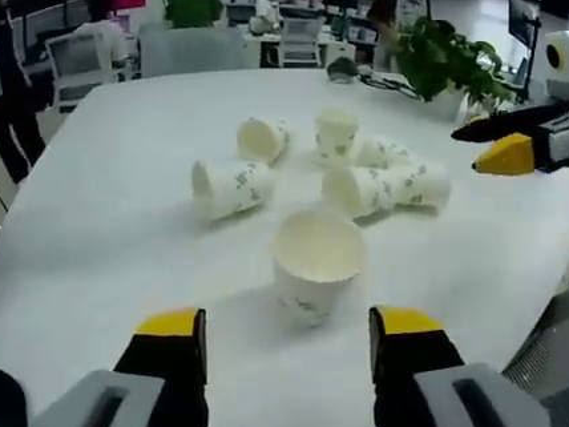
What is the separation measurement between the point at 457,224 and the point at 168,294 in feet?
1.247

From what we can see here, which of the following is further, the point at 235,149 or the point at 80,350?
the point at 235,149

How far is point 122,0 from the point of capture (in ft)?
5.662

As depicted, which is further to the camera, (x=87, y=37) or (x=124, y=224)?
(x=87, y=37)

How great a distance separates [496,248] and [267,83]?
2.722 ft

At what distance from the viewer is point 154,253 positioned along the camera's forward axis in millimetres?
284

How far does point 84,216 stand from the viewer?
1.028 ft

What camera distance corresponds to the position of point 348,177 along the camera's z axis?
1.030 ft

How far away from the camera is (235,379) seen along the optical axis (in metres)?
0.192

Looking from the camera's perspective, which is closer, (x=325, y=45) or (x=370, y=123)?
(x=370, y=123)

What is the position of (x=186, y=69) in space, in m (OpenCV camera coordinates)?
(-0.384, -0.547, 0.944)

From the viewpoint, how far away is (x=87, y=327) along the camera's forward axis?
20.0cm

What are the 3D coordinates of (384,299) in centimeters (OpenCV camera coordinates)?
(9.8, 8.8, 25.9)

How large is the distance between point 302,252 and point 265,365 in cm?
10.2

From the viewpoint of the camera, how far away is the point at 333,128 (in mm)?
402

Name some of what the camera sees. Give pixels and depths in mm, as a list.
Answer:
- smooth white table [93, 248]: 275 mm

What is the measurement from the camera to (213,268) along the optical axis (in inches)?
11.01

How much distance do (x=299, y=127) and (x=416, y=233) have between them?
35.2 centimetres
